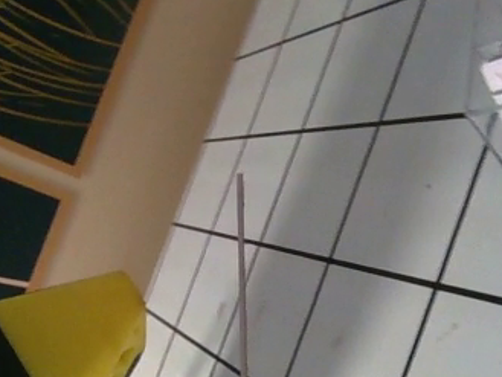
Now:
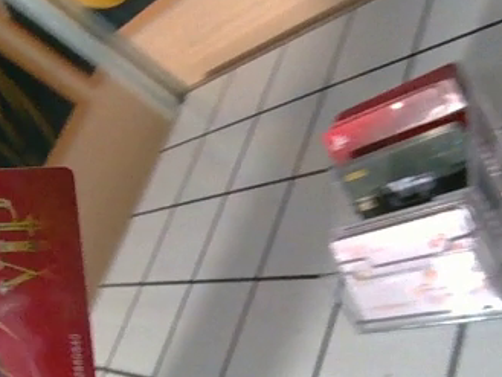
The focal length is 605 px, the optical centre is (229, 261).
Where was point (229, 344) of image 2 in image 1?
[345, 203]
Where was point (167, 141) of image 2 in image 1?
out of view
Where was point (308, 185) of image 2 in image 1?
out of view
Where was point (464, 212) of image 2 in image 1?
out of view
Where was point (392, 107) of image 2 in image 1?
out of view
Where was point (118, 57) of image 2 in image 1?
out of view
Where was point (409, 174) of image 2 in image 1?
out of view
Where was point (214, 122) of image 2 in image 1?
out of view
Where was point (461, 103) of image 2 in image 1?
out of view
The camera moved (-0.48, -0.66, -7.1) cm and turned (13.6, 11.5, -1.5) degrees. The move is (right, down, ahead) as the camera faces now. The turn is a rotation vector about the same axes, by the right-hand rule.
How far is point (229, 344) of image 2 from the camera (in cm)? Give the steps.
Same point in image 1: (345, 203)
Lens distortion: small
With the camera's turn undone = (345, 203) rotated by (-13.6, -11.5, 1.5) degrees = (222, 349)
Parallax in x = 222 - 229 = -7 px, too small to triangulate
Depth by eye ≈ 49.4 cm
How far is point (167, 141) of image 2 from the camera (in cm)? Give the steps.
Same point in image 1: out of view, so can't triangulate
Depth by eye ≈ 81.5 cm
